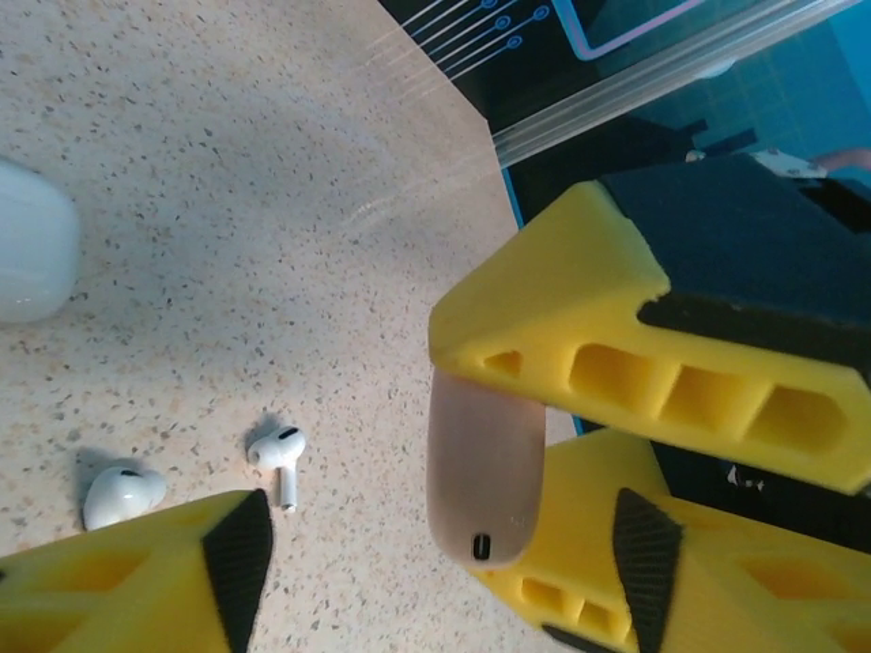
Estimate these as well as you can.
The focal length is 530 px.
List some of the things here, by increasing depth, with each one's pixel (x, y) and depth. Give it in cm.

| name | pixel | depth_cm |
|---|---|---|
| white wireless earbud | [117, 494] | 14.8 |
| white wireless earbud | [281, 450] | 20.8 |

